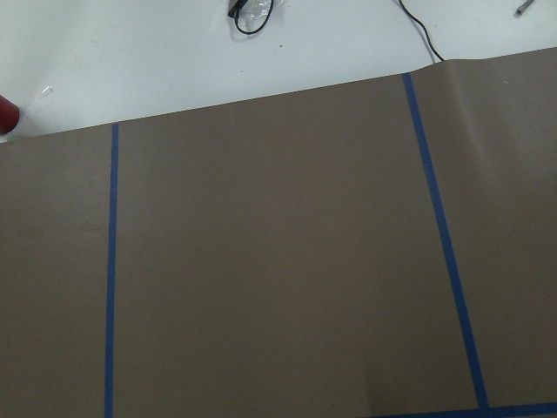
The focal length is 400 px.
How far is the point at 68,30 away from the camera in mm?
779

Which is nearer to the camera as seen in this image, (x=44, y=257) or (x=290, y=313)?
(x=290, y=313)

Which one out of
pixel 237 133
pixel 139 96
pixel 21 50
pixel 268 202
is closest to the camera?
pixel 268 202

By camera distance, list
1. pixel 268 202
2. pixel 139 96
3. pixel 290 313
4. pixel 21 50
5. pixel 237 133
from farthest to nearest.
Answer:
1. pixel 21 50
2. pixel 139 96
3. pixel 237 133
4. pixel 268 202
5. pixel 290 313

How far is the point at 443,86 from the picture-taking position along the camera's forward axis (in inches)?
20.02

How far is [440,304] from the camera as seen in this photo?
0.437 metres

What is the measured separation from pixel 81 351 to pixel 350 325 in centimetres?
32.0

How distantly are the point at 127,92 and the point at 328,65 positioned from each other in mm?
353

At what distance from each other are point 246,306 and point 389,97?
12.46 inches

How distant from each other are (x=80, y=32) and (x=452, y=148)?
707 mm

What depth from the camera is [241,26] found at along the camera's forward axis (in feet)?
2.347

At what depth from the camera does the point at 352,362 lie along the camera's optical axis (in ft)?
1.423

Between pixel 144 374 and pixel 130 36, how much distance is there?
1.965 ft

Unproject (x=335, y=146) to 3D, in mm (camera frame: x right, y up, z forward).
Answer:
(71, 81, 509)

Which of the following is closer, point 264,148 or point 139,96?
point 264,148

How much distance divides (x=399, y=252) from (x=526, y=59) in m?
0.296

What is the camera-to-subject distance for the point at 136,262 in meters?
0.506

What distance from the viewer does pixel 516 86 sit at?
49.4 centimetres

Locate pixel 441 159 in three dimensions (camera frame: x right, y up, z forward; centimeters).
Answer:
(19.4, 6.1, 48.3)

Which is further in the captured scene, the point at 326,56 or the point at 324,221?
the point at 326,56

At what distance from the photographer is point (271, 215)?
19.53 inches

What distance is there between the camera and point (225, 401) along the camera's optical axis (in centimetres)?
44.3

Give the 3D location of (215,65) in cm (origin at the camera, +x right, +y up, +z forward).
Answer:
(-11.0, 25.2, 70.0)
